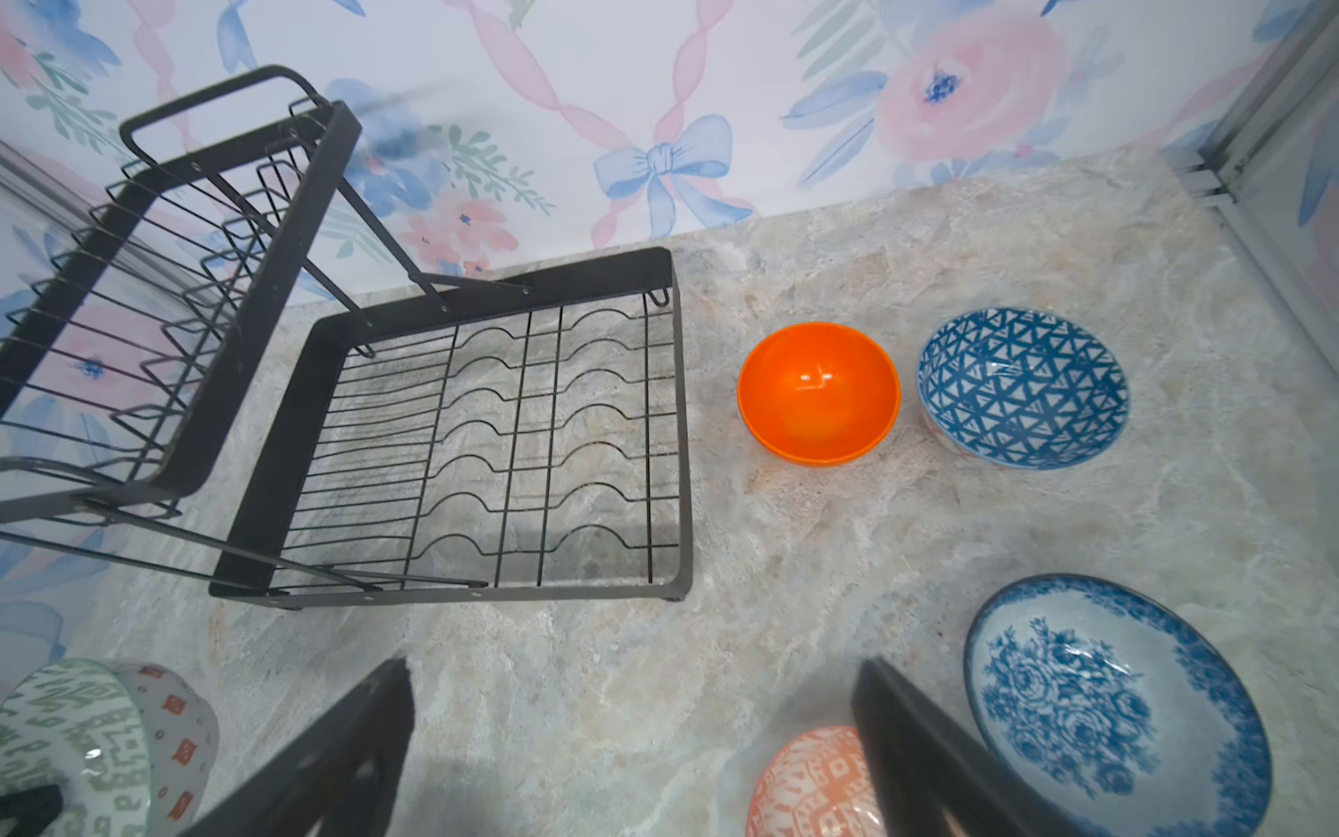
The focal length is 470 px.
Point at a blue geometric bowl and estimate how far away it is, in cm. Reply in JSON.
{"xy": [1022, 388], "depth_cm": 34.7}
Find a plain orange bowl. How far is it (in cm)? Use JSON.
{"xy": [818, 391], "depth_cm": 37.5}
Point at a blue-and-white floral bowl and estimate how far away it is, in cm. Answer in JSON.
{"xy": [1116, 710], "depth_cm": 26.2}
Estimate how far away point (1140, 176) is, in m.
0.418
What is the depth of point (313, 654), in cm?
42.0
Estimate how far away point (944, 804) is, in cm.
7.4
